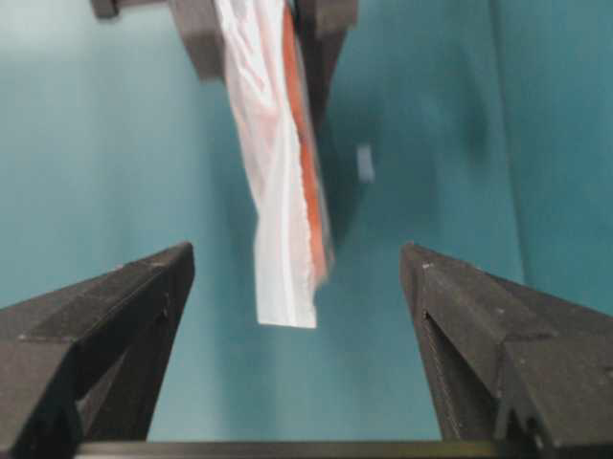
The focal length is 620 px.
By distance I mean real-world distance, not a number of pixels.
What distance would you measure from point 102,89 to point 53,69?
3.2 centimetres

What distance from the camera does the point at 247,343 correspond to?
372 millimetres

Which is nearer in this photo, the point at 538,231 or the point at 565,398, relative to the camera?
the point at 565,398

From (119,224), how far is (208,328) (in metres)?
0.08

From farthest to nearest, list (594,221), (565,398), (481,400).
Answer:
(594,221), (481,400), (565,398)

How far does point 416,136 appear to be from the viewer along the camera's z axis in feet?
1.21

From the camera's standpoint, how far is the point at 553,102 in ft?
1.20

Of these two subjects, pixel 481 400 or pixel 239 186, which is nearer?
pixel 481 400

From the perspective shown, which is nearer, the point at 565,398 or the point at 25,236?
the point at 565,398

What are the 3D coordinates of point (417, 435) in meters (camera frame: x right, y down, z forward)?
(0.068, 0.117, 0.368)

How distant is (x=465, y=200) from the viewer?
368mm

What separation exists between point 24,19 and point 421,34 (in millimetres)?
239

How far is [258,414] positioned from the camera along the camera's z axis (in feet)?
1.22

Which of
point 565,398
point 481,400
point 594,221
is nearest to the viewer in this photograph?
point 565,398

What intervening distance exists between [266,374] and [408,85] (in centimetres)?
19.1

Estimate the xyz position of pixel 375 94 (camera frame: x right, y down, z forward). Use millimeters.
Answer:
(43, -86, 370)

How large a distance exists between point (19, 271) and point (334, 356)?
19.7 centimetres

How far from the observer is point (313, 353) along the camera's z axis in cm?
37.1

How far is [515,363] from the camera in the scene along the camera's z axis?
81 mm

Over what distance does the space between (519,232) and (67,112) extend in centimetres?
28.0

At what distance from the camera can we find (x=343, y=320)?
0.37 meters

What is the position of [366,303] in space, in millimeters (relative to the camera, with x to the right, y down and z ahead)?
(38, 39, 370)

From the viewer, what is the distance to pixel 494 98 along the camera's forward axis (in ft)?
1.21
